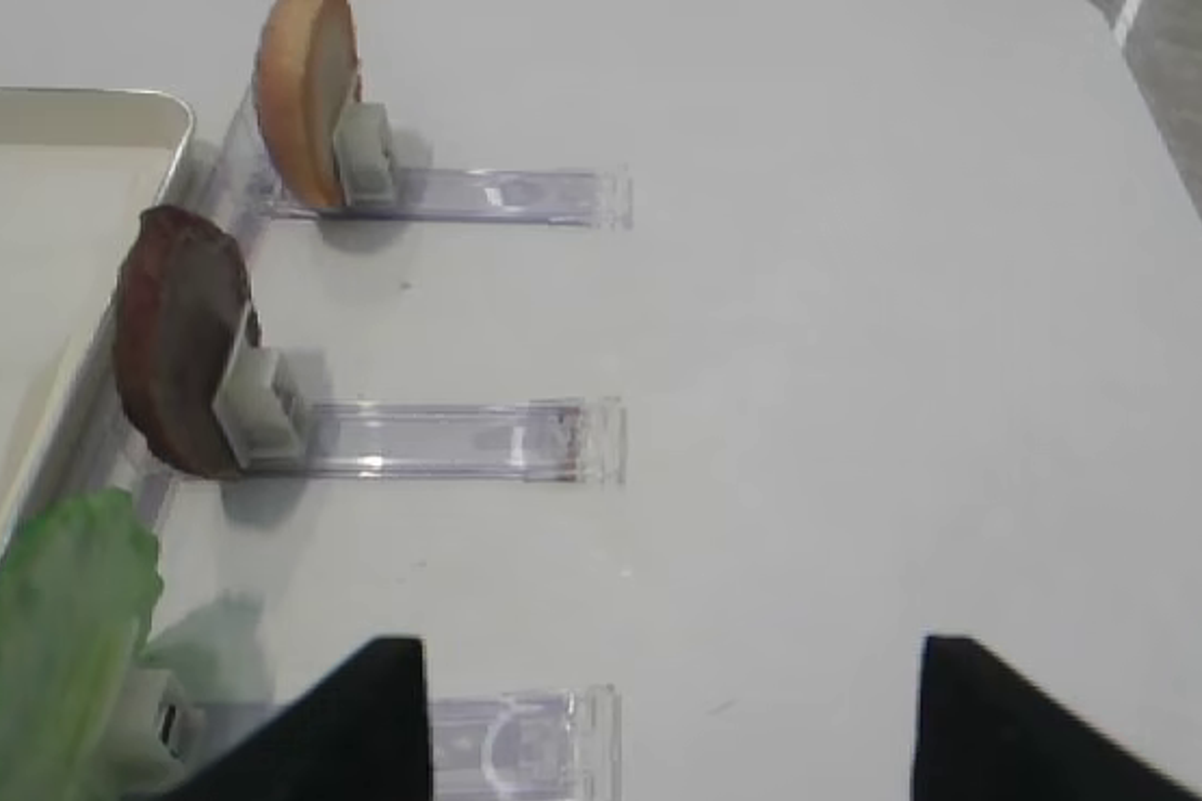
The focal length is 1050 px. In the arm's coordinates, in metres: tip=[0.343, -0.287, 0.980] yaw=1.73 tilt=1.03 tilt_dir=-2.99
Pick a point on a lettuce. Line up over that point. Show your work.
Lettuce: pixel (63, 650)
Going straight down, the gripper lands: below the image
Offset right in the image ≈ -0.151 m
Offset up in the image ≈ 0.076 m
Image right, in the arm's axes = (cos(yaw), sin(yaw)) = (cos(1.73), sin(1.73)) = (-0.159, 0.987)
Image up, in the arm's axes = (-sin(yaw), cos(yaw)) = (-0.987, -0.159)
Move = offset right · image right + offset up · image up = -0.151 · (-0.159, 0.987) + 0.076 · (-0.987, -0.159) = (-0.051, -0.161) m
New position = tip + move = (0.343, -0.287) + (-0.051, -0.161) = (0.292, -0.448) m
Length of the move = √((-0.051)² + (-0.161)²) = 0.169 m
Lined up to begin with (within 0.02 m)? 0.169 ≥ 0.02, so no
